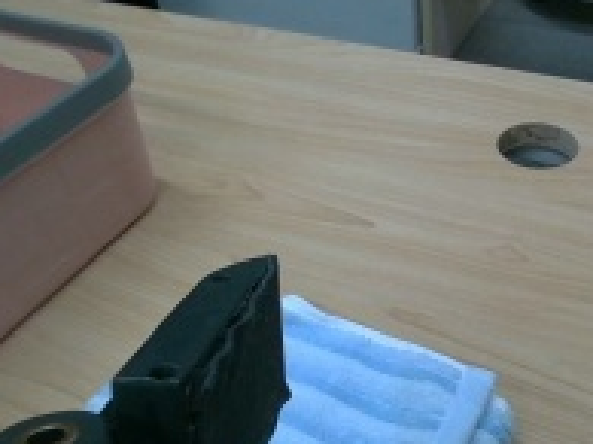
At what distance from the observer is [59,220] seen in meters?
0.34

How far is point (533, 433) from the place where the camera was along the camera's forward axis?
24.4 centimetres

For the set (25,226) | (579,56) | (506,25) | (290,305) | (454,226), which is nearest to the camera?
(290,305)

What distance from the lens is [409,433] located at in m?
0.24

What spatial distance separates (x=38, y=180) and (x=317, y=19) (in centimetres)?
138.6

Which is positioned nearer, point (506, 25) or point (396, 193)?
point (396, 193)

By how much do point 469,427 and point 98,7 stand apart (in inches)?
20.92

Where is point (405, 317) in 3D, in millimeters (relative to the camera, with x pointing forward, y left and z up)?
(301, -51, -44)

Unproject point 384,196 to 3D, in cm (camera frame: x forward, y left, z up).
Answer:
(37.1, -5.0, 1.4)

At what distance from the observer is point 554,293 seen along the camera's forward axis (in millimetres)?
295

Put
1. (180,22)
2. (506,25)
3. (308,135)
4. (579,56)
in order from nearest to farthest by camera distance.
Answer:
(308,135)
(180,22)
(579,56)
(506,25)

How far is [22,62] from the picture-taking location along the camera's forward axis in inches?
20.18

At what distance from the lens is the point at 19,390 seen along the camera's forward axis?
0.31 metres

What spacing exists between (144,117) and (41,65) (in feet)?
0.31

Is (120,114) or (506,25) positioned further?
(506,25)

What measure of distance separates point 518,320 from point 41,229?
22.3cm

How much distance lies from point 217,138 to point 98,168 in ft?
0.35

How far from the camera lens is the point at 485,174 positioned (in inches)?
14.60

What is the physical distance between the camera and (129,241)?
375mm

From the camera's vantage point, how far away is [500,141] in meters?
0.39

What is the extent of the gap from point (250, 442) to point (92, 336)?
257 mm

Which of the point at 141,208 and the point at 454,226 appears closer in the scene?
the point at 454,226

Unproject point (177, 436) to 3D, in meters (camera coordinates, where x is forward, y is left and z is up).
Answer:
(0.069, 0.012, -0.022)
